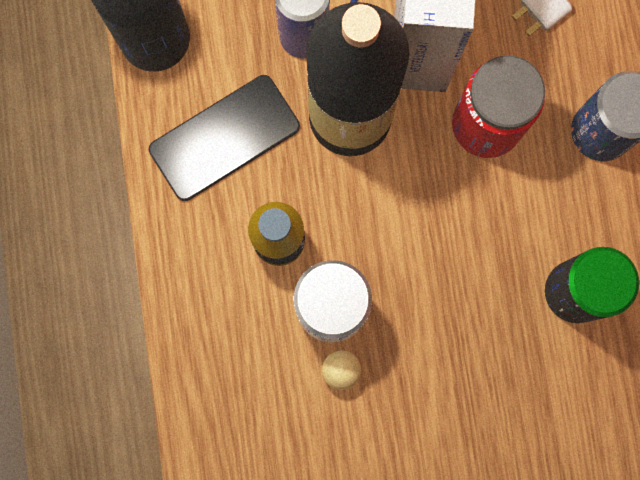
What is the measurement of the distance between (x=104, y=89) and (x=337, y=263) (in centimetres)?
91.5

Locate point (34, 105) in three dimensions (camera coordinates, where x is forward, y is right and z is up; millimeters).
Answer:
(1856, -468, 220)

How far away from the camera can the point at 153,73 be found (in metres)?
1.203

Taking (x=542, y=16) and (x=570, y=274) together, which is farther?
(x=542, y=16)

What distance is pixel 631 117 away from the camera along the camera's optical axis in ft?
3.518

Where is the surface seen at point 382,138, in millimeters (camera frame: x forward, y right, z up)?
(1171, 65, 105)

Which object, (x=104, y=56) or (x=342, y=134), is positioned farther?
(x=104, y=56)

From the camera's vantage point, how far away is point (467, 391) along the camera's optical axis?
45.72 inches

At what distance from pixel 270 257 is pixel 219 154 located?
145 mm

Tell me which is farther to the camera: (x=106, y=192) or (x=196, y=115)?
(x=106, y=192)

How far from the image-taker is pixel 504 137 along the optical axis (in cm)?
108.5

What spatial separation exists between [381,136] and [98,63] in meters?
0.852

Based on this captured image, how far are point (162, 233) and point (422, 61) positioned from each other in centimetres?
32.3

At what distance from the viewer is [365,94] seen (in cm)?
95.4

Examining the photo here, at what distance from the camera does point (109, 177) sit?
184.1 cm

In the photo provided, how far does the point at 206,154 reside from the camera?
46.59 inches

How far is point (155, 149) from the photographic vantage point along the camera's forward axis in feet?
3.885
